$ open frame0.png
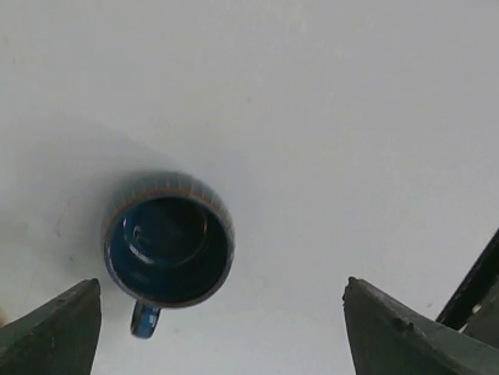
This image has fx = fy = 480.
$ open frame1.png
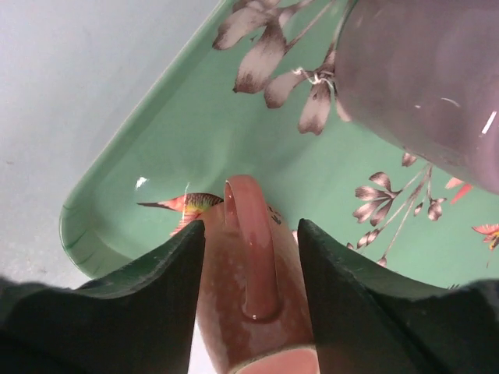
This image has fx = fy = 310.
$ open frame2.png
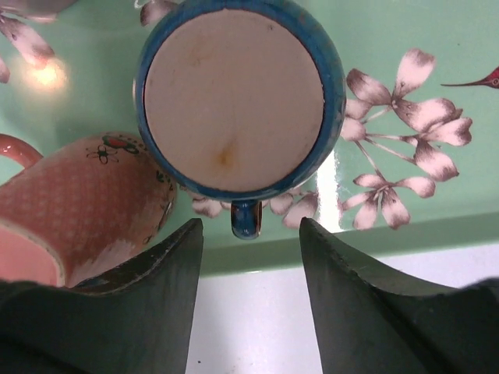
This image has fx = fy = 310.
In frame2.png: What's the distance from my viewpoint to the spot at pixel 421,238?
about 179 mm
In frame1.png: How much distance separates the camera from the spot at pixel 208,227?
about 166 mm
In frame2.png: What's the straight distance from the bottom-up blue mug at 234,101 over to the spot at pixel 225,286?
about 146 mm
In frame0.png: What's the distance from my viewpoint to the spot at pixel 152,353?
about 357 mm
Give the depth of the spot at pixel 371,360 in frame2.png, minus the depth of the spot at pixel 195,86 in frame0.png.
-260 mm
